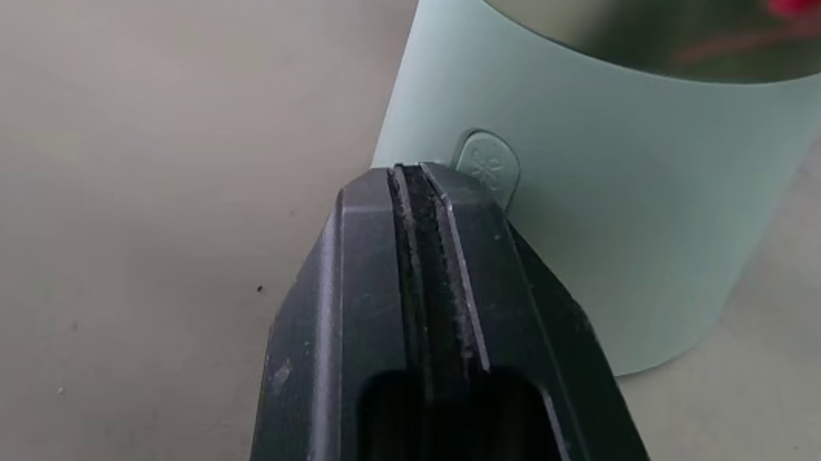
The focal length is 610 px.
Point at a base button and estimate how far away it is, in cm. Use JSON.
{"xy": [486, 159], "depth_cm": 9.4}
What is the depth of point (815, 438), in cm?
10.2
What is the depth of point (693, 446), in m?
0.099
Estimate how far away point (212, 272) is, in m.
0.117
